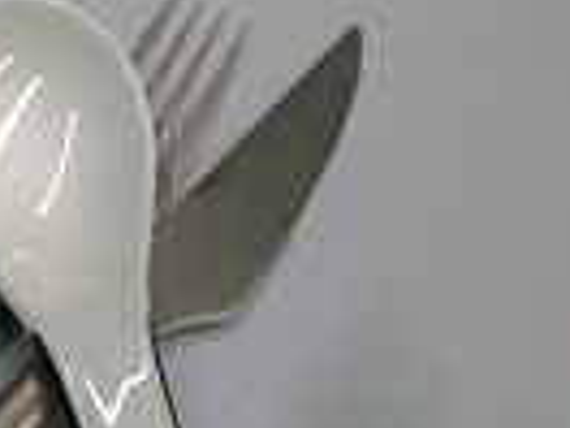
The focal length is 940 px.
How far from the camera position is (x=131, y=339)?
5.56 inches

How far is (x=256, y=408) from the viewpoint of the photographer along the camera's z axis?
154 mm

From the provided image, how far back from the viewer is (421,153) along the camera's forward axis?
20.6cm

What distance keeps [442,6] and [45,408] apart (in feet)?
0.51

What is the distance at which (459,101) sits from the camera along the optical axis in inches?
8.73

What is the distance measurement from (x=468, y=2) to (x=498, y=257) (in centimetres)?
8.7

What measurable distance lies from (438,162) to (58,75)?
0.275 ft

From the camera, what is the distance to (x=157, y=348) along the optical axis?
0.513 ft

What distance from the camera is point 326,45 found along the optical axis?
224mm

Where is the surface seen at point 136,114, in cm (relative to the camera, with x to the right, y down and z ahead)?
(-2.8, -1.8, 16.9)

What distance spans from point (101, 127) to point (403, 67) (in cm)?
8.6

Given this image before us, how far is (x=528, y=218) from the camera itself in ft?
0.66

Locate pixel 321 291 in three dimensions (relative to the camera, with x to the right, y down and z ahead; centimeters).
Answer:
(0.6, 1.4, 17.4)

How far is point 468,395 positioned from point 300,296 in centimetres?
3.4

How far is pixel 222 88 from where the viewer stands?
0.20m

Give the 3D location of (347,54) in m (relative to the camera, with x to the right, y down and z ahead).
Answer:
(0.014, -0.038, 0.223)

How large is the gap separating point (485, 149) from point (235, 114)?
0.184 ft

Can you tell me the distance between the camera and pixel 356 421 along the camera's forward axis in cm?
15.8
